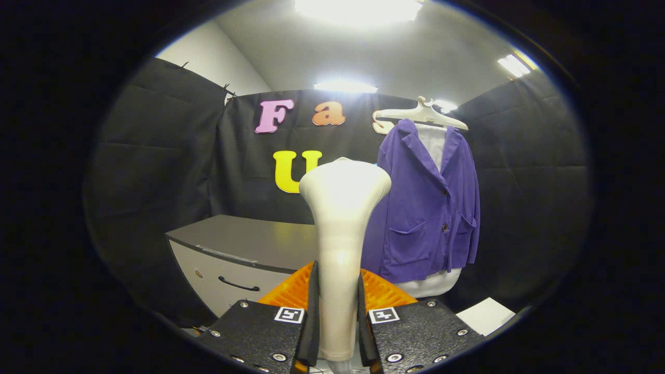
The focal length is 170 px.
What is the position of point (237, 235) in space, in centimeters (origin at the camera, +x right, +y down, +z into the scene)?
(-28.5, 13.5, 41.5)

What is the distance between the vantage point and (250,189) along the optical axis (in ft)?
3.163

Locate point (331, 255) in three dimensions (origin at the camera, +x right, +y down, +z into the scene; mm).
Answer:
(-5, 54, 121)

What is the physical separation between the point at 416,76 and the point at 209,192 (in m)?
3.083

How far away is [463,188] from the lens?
453mm

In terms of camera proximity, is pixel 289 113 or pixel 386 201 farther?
pixel 289 113

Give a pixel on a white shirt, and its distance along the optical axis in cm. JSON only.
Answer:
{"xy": [434, 143], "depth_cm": 48.6}

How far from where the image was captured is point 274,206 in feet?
3.270

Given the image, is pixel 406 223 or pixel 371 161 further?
pixel 371 161

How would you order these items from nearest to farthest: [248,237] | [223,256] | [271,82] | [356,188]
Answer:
1. [356,188]
2. [223,256]
3. [248,237]
4. [271,82]

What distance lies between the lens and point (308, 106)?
1052mm

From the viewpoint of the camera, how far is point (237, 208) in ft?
3.074

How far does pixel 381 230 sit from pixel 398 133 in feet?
1.174

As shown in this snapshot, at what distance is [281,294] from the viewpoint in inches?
3.33

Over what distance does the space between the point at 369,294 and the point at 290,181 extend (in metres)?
0.998

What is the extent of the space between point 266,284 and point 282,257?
0.080 m

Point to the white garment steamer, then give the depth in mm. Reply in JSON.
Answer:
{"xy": [340, 234], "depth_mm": 128}

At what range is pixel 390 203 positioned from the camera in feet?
1.589

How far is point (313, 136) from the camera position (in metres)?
1.057

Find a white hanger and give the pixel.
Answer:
(424, 114)
